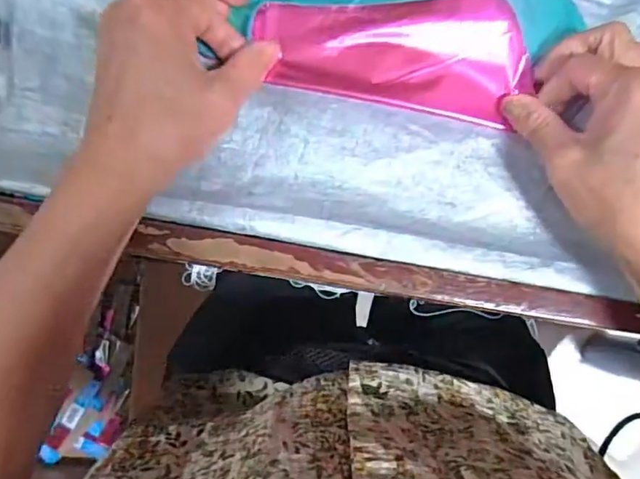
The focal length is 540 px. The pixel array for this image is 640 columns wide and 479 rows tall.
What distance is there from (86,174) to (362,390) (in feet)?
0.655

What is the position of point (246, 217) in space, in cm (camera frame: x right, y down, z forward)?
(-4.5, -1.2, 33.5)

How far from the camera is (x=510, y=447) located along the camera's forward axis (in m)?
0.294

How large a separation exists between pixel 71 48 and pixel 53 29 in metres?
0.015

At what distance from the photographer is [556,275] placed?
344 millimetres

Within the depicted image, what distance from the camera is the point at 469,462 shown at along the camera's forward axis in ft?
0.881

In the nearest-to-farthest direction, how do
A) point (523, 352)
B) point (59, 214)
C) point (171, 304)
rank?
1. point (59, 214)
2. point (523, 352)
3. point (171, 304)

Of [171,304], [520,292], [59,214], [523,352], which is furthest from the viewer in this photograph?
[171,304]

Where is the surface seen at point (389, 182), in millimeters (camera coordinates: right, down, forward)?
(45, -36, 355)

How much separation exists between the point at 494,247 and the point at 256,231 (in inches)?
6.06

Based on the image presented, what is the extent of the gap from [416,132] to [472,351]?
0.218 meters

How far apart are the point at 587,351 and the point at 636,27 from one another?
0.675 metres

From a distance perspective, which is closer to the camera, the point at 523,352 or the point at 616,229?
the point at 616,229

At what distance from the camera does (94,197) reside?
0.897 feet

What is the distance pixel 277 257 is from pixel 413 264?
85 mm

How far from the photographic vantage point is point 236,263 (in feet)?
1.087

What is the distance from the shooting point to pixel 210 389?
0.400 metres

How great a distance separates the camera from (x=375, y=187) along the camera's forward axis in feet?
1.161

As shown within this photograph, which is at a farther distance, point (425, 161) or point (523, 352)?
point (523, 352)

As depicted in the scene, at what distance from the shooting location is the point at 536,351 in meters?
0.507

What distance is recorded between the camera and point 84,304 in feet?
0.943

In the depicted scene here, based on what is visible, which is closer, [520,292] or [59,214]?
[59,214]

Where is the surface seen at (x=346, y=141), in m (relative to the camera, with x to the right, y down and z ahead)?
(0.017, -0.062, 0.353)
